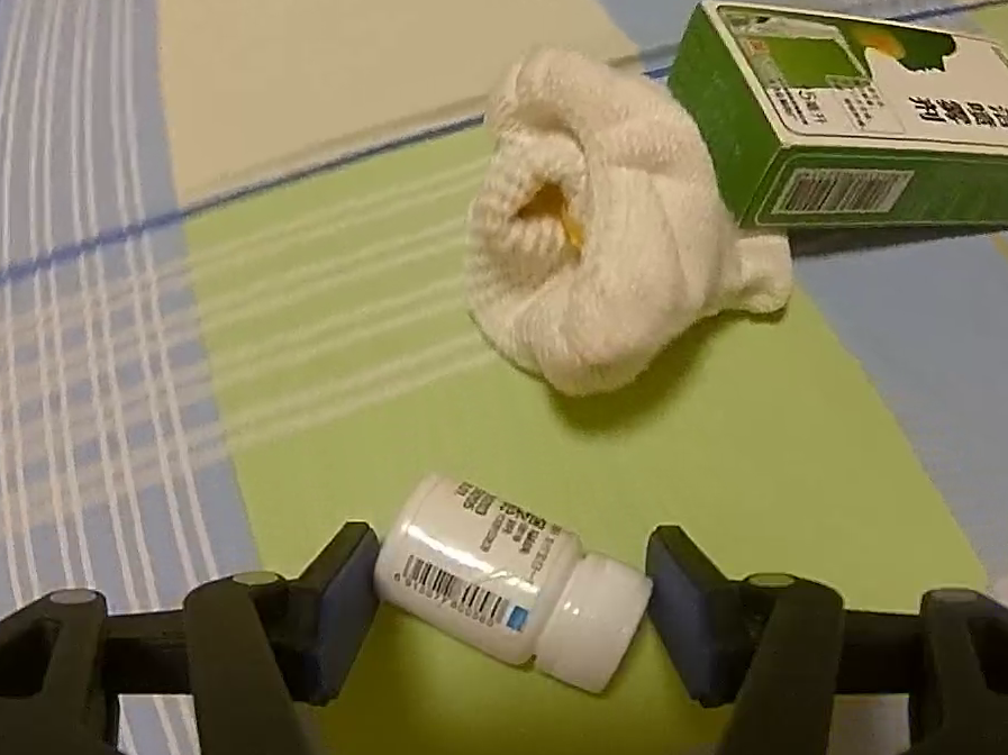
Question: the depth at the white pill bottle?
Answer: 5.5 in

Question: What's the physical length of the white pill bottle?
Answer: 1.8 in

Question: Before the grasp: does the white pill bottle fit within a 0.6 in grip aperture? Answer yes or no.
Answer: no

Question: Work out how far the cardboard box located at <826, 117> is from the camera's viewpoint.
Answer: 7.1 in

